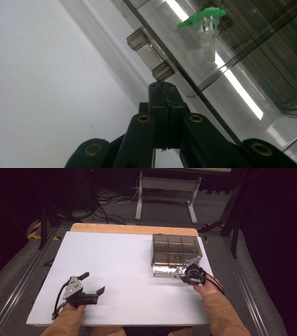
<question>Is the separation between pixel 13,138 and the camera under 0.22m? Write 1 for yes and 0 for no.</question>
<answer>1</answer>
<question>Is the separation between pixel 282,99 and the camera under 0.1m? Write 1 for yes and 0 for no.</question>
<answer>0</answer>
<question>Is the separation between pixel 104,131 and the camera under 0.3m? Write 1 for yes and 0 for no.</question>
<answer>1</answer>
<question>Is the separation between pixel 42,71 and the camera under 0.084m? Write 1 for yes and 0 for no.</question>
<answer>0</answer>
